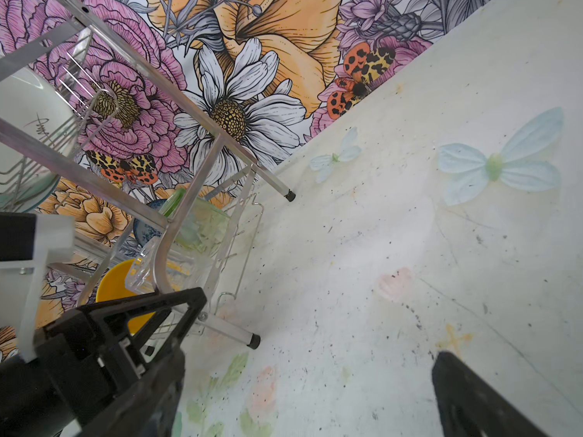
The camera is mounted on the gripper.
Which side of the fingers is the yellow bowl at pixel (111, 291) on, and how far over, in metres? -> left: 0.30 metres
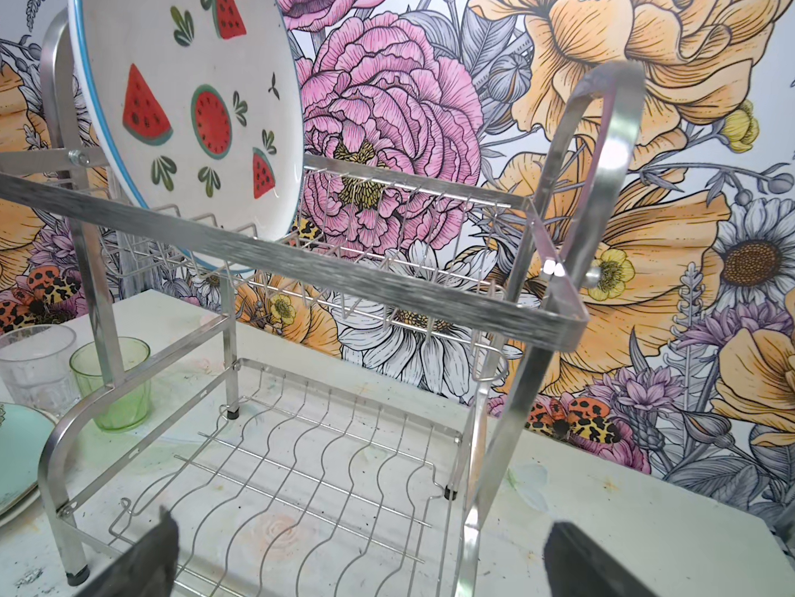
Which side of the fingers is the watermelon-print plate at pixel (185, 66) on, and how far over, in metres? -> left: 0.10 metres
